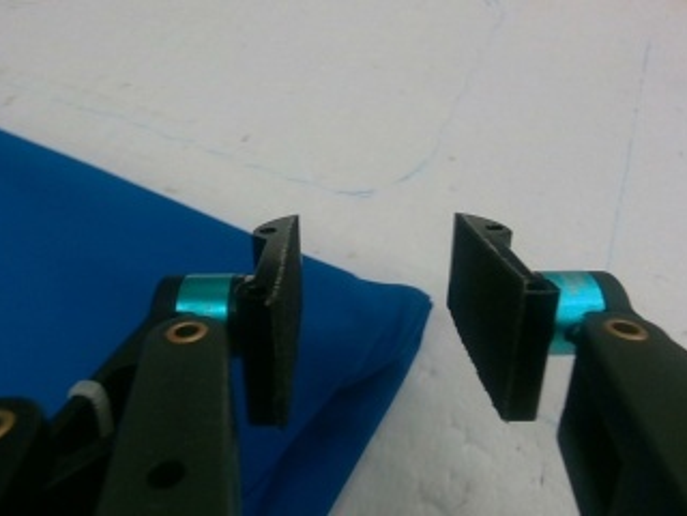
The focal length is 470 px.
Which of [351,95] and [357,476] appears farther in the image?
[351,95]

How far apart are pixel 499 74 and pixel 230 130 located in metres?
0.127

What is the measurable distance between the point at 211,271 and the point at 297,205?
0.044 meters

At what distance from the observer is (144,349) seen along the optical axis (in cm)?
6.7

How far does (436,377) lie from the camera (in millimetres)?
138

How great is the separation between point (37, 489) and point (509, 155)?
0.602 ft

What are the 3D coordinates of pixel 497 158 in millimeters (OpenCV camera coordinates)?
(61, -40, 188)

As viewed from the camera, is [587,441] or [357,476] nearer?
[587,441]

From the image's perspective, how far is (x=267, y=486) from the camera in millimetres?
117

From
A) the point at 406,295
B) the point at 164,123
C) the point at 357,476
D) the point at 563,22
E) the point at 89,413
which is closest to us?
the point at 89,413

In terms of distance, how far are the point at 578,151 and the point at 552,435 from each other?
11.6 cm

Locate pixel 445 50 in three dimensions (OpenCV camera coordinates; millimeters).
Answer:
(50, -103, 231)

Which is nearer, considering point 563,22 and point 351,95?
point 351,95

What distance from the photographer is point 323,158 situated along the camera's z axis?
19.1cm

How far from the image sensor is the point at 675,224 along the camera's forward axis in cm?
16.8

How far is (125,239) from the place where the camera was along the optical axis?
15.9 centimetres

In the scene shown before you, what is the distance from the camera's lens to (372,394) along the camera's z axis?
13.4cm

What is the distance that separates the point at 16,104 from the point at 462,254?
228mm

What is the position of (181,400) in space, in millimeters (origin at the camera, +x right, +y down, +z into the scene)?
(-20, 18, 57)

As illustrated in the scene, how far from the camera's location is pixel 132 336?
7.6cm

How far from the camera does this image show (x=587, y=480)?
0.069 m

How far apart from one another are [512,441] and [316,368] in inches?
2.22

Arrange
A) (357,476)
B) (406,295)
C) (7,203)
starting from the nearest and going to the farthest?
(357,476) → (406,295) → (7,203)
